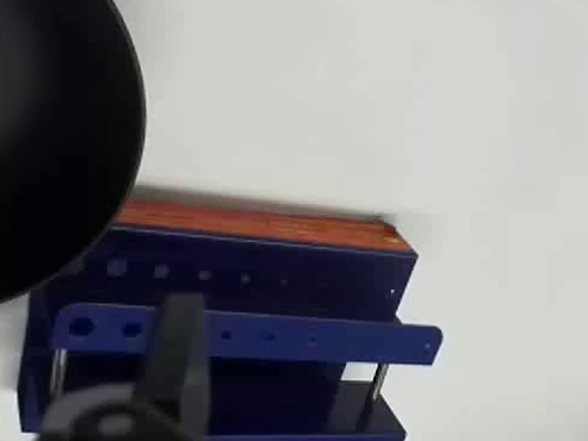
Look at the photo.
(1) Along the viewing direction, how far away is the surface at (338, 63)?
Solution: 45.0 centimeters
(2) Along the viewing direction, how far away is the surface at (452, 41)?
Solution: 46.8 centimeters
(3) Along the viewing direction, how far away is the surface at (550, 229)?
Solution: 55.0 centimeters
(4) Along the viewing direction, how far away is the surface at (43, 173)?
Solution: 38.4 centimeters
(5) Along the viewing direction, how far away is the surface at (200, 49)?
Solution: 42.4 centimeters
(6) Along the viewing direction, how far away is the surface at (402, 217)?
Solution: 50.6 centimeters
